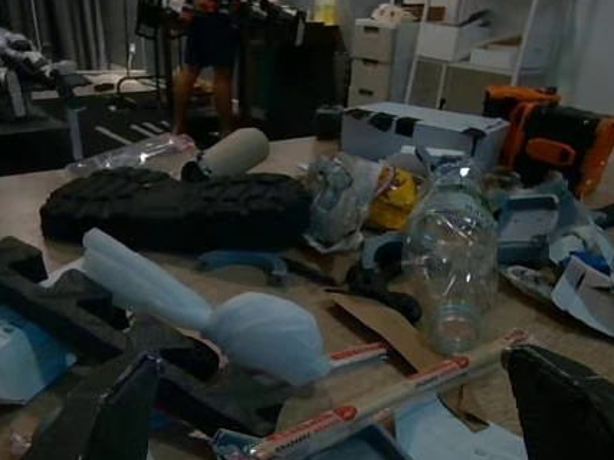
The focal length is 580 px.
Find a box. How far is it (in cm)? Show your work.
Location: (374, 134)
Endpoints: (343, 129), (504, 137)
Apparent size = sqrt((504 - 343)^2 + (137 - 129)^2) = 161 px
Actual size ≈ 18.0 cm
Depth = focal length * actual size / apparent size = 580 * 18.0 / 161 = 64.8 cm
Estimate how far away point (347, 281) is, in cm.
40.4
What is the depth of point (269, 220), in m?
0.416
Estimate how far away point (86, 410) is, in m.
0.081
